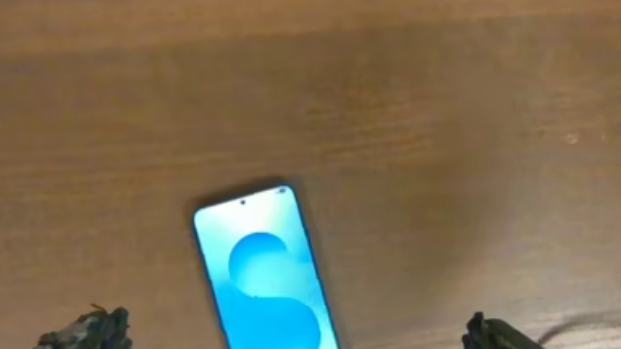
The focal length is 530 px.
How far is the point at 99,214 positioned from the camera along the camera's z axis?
36.3cm

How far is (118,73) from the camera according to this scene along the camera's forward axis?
14.48 inches

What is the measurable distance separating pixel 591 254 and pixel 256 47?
31.0 centimetres

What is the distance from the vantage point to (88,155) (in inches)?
14.30

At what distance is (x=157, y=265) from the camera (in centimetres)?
36.8

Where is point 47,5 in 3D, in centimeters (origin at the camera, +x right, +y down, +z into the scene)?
(-18.4, -11.9, 36.1)

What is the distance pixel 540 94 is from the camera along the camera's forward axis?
1.375 feet

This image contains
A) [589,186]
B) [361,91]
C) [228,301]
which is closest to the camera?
[228,301]

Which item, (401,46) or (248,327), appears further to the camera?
(401,46)

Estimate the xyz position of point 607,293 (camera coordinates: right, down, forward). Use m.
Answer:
(0.238, 0.095, 0.423)

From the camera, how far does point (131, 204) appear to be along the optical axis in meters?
0.367

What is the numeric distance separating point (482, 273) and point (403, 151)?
11.3cm

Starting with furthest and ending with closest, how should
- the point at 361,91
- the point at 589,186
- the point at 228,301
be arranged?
the point at 589,186, the point at 361,91, the point at 228,301

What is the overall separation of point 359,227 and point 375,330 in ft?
0.253

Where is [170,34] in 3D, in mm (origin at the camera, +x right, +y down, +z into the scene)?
(-101, -101, 374)

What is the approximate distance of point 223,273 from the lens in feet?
1.206

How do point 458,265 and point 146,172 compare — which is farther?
point 458,265

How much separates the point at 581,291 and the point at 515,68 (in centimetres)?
18.5

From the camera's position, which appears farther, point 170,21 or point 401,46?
point 401,46

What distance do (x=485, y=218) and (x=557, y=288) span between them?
0.081 metres

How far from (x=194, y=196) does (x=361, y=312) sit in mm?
148

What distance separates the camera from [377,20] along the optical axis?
0.399 m

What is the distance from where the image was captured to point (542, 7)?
42.2 cm
